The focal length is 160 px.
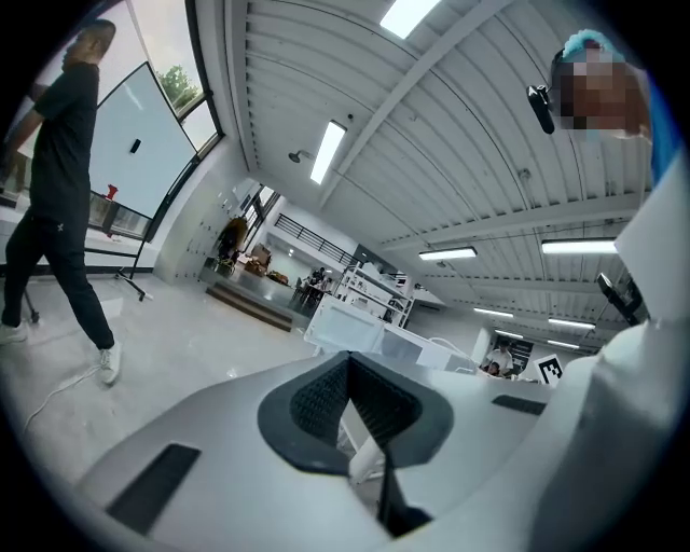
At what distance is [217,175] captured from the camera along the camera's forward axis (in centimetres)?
205.9

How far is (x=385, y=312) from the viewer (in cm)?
399.3

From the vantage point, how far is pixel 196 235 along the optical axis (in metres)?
1.953

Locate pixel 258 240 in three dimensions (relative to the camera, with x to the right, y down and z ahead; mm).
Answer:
(-2625, -994, 4550)

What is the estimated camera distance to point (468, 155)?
121.2 centimetres

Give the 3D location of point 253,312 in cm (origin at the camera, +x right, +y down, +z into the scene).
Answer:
(-170.0, 72.0, 277.4)

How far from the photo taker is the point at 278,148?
2322 mm

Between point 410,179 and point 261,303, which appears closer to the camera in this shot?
point 410,179

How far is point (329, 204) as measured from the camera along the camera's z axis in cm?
353.0

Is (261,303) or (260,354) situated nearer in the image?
(260,354)

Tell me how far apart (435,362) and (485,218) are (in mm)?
2376

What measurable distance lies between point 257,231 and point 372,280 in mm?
3696

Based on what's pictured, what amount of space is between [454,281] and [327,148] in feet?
13.630

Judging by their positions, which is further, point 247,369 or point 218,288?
point 218,288

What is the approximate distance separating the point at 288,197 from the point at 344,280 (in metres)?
2.303

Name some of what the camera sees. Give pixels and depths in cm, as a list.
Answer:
- table (371, 330): 81.6 cm

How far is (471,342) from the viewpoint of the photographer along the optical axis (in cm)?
418.3

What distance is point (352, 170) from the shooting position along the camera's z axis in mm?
2285
